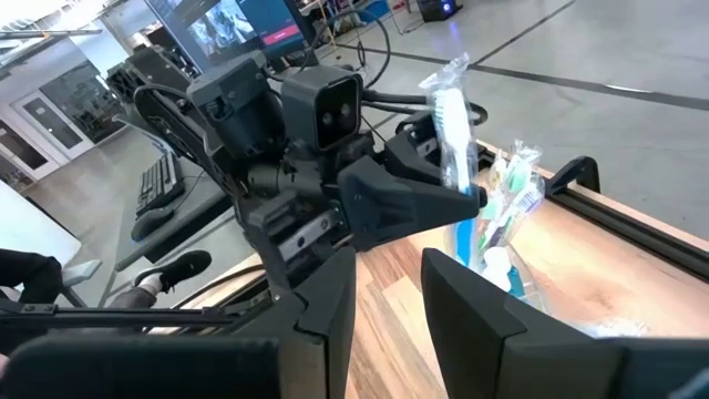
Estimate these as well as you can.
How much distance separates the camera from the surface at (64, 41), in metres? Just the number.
4.508
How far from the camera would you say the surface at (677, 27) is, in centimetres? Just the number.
232.5
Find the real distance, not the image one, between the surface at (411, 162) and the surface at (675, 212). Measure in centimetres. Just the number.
167.3
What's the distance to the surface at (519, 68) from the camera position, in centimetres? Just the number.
290.5
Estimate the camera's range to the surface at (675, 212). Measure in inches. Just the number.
54.5
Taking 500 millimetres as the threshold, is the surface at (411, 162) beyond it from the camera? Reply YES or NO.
NO.
